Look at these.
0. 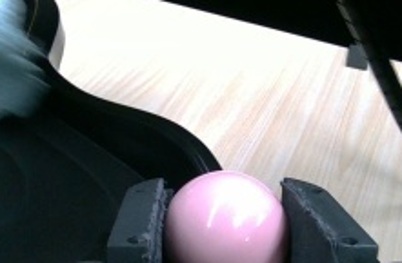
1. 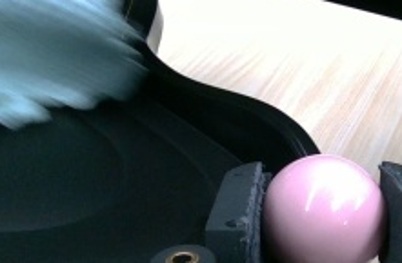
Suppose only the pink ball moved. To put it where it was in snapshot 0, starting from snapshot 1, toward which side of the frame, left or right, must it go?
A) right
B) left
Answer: B) left
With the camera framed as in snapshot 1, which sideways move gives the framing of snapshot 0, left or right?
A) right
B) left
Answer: A) right
